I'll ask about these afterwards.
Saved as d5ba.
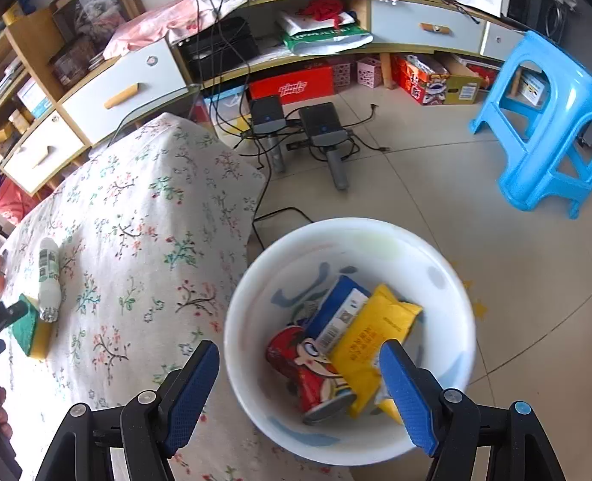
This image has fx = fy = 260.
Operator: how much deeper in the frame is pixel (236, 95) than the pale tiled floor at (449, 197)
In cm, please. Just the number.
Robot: 17.1
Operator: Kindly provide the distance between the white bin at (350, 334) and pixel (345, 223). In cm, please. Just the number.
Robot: 11.5
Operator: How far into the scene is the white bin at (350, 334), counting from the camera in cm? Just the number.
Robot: 25.0
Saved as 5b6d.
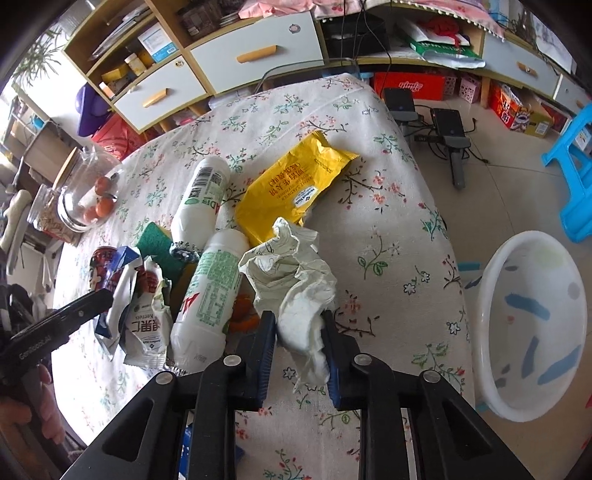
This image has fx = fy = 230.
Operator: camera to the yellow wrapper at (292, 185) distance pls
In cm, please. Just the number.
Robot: 19.3
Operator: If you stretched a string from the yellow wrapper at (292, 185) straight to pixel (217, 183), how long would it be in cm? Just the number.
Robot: 7.0
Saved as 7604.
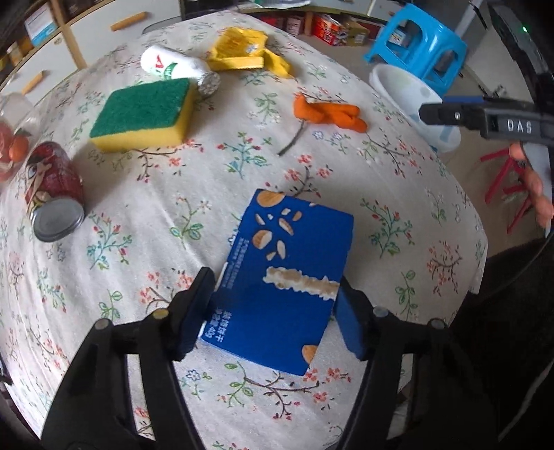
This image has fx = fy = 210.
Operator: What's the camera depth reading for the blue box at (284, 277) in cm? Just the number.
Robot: 10.1
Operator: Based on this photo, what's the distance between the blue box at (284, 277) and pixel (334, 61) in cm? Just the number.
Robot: 28.4
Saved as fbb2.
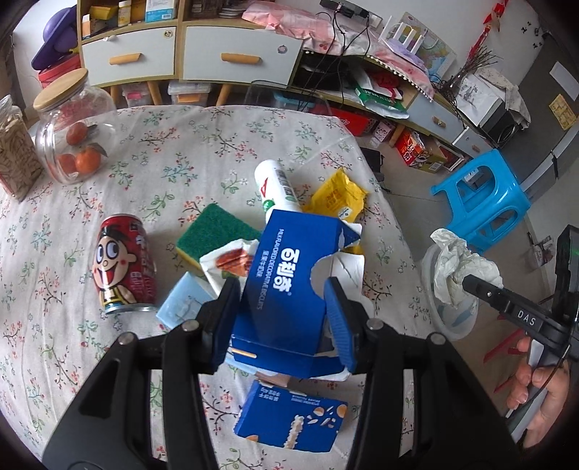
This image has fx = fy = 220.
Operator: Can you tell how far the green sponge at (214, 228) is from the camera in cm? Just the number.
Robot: 20.3
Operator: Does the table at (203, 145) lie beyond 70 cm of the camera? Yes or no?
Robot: no
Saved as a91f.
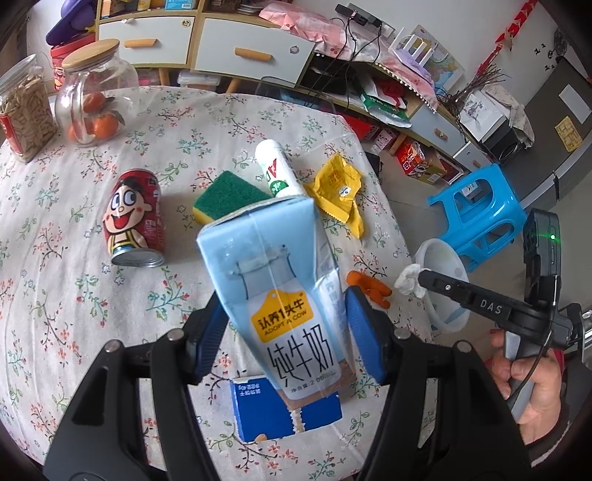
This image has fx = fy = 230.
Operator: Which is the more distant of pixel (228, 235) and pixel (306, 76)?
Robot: pixel (306, 76)
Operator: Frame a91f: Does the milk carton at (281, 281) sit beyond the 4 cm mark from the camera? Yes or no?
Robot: yes
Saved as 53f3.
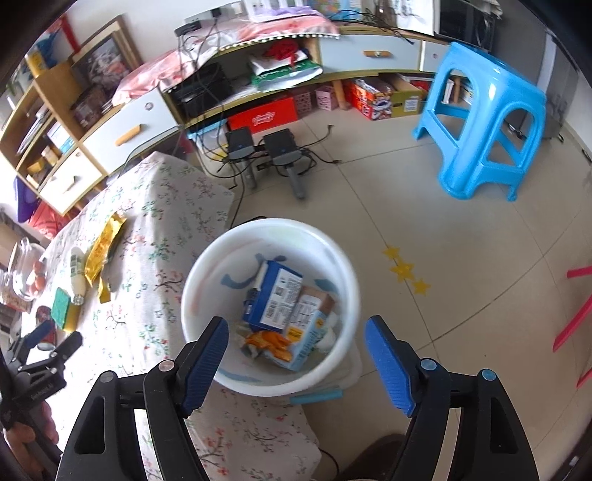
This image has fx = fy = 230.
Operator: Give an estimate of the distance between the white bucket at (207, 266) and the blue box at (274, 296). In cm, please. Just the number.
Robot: 10.3
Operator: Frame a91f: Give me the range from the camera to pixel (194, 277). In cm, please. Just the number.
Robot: 20.0
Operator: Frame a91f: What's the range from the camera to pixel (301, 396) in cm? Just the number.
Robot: 9.8
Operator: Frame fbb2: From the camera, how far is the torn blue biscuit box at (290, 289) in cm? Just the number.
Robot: 11.3
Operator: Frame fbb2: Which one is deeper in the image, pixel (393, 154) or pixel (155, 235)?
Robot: pixel (393, 154)
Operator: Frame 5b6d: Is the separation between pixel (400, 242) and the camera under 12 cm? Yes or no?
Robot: no
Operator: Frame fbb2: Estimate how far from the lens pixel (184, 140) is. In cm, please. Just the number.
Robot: 28.0
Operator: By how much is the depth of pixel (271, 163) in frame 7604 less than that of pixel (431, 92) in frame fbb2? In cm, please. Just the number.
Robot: 51.8
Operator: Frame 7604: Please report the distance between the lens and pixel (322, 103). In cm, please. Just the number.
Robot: 16.8
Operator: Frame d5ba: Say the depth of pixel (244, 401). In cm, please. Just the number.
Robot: 15.6
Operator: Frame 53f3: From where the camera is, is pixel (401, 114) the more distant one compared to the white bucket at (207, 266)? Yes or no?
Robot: yes
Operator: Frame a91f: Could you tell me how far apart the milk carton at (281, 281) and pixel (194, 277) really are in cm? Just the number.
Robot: 13.8
